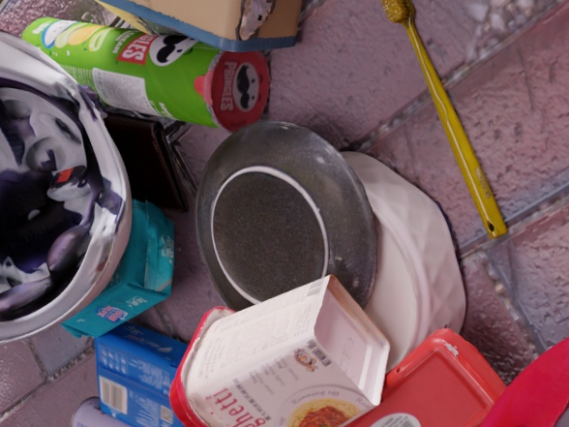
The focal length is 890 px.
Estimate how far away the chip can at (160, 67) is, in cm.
74.5
